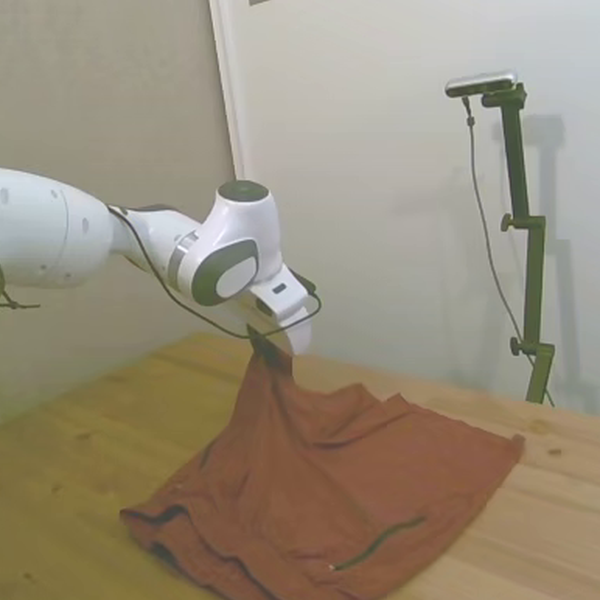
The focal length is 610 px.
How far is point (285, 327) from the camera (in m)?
0.87
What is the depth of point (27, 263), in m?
0.55
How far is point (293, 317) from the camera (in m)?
0.88
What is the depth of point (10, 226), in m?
0.52
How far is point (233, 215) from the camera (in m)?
0.79
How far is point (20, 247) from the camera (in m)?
0.54
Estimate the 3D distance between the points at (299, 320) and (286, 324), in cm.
2.2
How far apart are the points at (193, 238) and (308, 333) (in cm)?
23.8
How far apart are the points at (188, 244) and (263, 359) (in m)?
0.31
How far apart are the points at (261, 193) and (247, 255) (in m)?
0.09
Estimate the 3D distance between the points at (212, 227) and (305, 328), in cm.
21.9
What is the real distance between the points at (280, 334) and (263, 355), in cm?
11.6
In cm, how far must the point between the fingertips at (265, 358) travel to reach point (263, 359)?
1.9
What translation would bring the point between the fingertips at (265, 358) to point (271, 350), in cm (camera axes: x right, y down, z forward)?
1.1, -1.6, -2.2
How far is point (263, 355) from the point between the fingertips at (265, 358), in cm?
3.0
